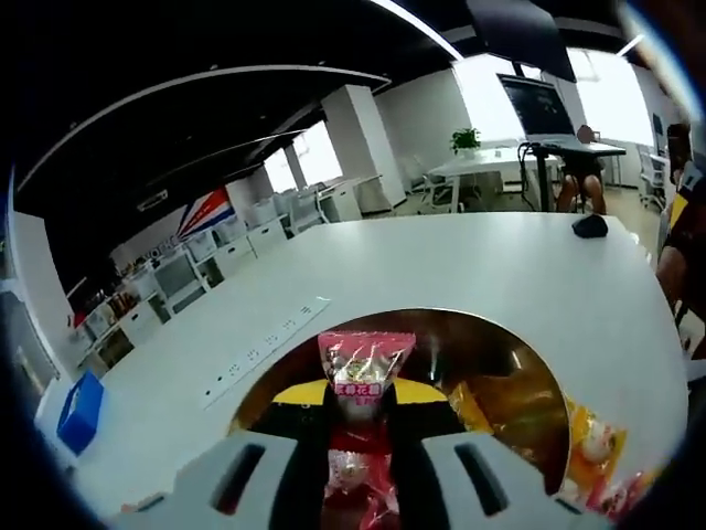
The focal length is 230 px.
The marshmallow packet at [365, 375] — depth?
It's roughly 97 mm from the lens.
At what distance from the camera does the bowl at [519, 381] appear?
Approximately 102 mm.
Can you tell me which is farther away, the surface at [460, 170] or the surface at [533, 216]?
Looks like the surface at [460, 170].
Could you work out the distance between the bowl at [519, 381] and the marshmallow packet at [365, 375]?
The distance is about 94 mm.
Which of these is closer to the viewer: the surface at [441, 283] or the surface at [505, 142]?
The surface at [441, 283], by the look of it.
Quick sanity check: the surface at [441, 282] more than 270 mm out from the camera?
yes
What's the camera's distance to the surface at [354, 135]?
3627 mm, roughly.
